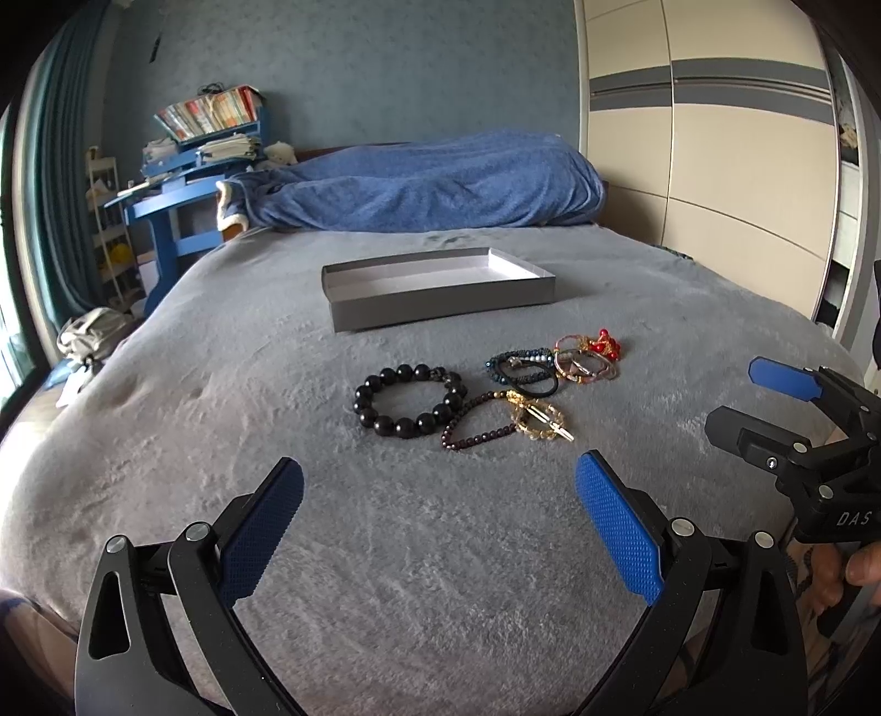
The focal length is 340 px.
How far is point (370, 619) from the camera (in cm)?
11.6
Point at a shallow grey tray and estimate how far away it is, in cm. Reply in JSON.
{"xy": [423, 272], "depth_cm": 54.8}
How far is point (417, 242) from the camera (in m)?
0.775
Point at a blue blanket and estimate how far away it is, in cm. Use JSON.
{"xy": [490, 177], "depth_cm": 108.1}
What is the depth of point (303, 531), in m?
0.157
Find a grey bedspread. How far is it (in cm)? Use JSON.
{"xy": [429, 580], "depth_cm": 13.5}
